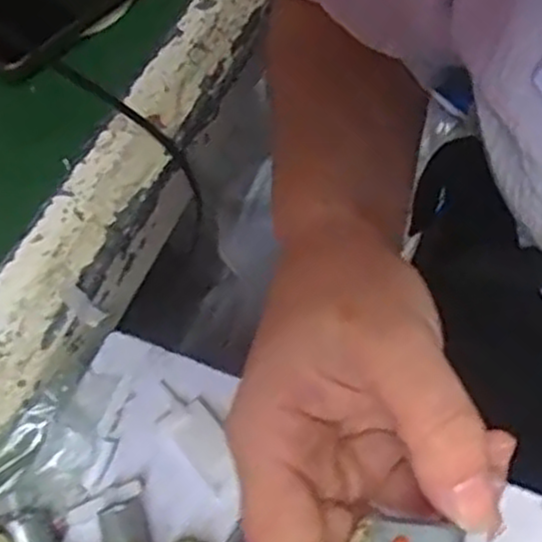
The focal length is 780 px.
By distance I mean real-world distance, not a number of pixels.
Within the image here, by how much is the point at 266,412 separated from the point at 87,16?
0.317 meters

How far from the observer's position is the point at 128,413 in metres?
0.339

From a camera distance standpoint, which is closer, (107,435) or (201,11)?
(107,435)

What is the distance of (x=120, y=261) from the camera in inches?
14.82

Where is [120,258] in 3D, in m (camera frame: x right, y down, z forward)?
(-0.073, -0.007, 0.376)

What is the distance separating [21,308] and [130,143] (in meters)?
0.106

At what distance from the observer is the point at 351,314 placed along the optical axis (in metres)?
0.229

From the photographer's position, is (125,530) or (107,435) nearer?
(125,530)

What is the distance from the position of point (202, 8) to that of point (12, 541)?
308 millimetres

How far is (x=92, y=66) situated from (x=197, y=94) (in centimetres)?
9.3

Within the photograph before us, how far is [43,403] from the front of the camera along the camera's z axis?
33.2 cm

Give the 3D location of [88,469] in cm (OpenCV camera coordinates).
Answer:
(-7.5, 8.1, 32.4)

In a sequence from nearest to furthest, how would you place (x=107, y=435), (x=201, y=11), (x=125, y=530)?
(x=125, y=530) → (x=107, y=435) → (x=201, y=11)

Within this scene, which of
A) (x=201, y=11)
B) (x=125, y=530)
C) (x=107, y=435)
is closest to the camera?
(x=125, y=530)

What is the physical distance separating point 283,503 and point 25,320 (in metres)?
0.184

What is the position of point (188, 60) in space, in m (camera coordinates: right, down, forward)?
(-0.047, -0.119, 0.431)

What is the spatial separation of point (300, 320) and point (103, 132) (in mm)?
217

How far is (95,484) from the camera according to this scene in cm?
32.3

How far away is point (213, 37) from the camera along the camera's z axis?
440 millimetres

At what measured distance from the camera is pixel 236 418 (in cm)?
23.1

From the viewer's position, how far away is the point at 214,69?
0.427 m

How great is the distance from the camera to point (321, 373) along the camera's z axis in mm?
225
